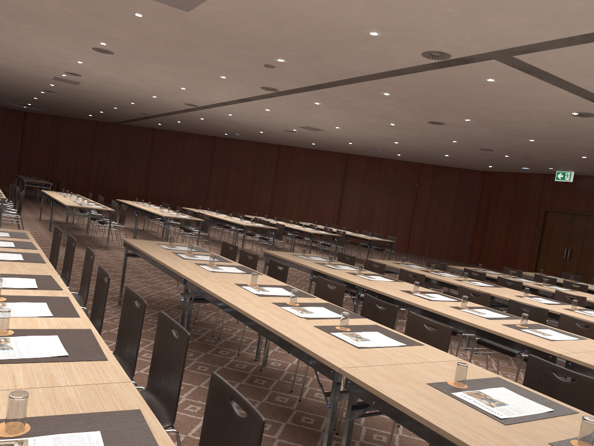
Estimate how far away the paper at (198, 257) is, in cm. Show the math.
Endpoints: (179, 256), (217, 259)
Actual size: about 42.5 cm
Apparent size = sqrt((217 - 179)^2 + (259 - 256)^2) = 38 px
Focal length: about 510 px
Distance from the camera = focal length * actual size / apparent size = 510 * 42.5 / 38 = 570.4 cm
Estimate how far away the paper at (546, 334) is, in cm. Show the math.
Endpoints: (521, 330), (579, 339)
Actual size: about 49.3 cm
Apparent size = sqrt((579 - 521)^2 + (339 - 330)^2) = 59 px
Distance from the camera = focal length * actual size / apparent size = 510 * 49.3 / 59 = 426.2 cm
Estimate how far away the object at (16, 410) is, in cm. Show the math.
Endpoints: (19, 390), (14, 436)
Actual size: about 13.8 cm
Apparent size = sqrt((19 - 14)^2 + (436 - 390)^2) = 46 px
Distance from the camera = focal length * actual size / apparent size = 510 * 13.8 / 46 = 153.0 cm
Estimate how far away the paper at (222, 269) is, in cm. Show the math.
Endpoints: (199, 265), (246, 272)
Actual size: about 47.4 cm
Apparent size = sqrt((246 - 199)^2 + (272 - 265)^2) = 48 px
Distance from the camera = focal length * actual size / apparent size = 510 * 47.4 / 48 = 503.6 cm
